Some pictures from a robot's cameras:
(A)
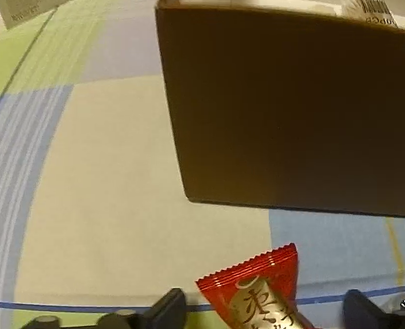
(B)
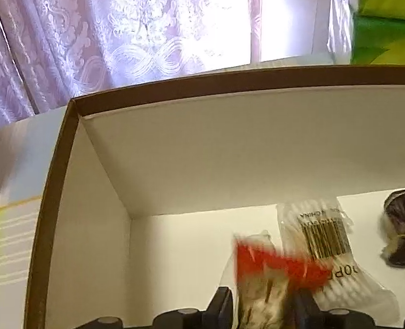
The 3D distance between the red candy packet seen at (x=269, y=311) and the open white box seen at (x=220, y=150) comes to 4.3 inches.
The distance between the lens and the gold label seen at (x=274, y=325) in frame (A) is 5.5 inches.
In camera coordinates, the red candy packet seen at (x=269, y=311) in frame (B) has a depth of 5.0 inches.
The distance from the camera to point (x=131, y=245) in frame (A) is 7.6 inches.
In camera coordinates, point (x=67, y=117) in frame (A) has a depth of 10.0 inches.
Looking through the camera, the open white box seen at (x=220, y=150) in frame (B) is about 8.4 inches away.
